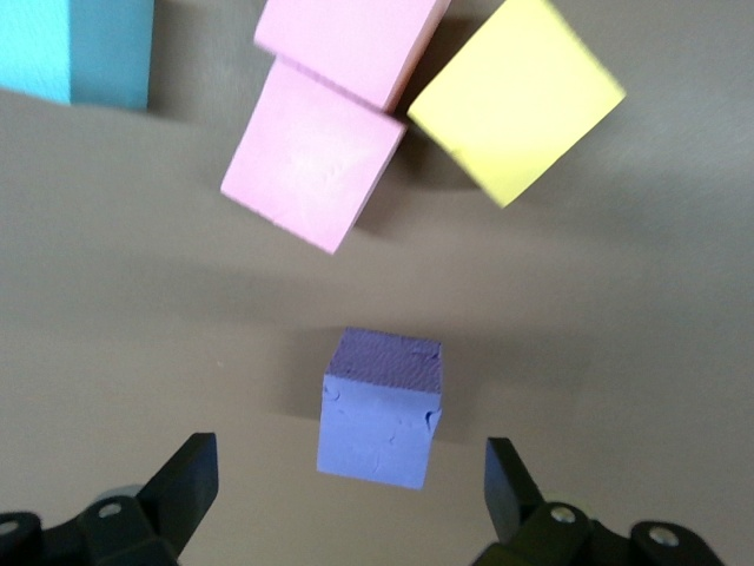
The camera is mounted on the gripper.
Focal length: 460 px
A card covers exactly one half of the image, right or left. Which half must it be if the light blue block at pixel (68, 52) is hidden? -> Left.
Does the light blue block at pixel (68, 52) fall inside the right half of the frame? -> No.
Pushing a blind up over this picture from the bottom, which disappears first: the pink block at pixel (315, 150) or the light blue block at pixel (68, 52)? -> The pink block.
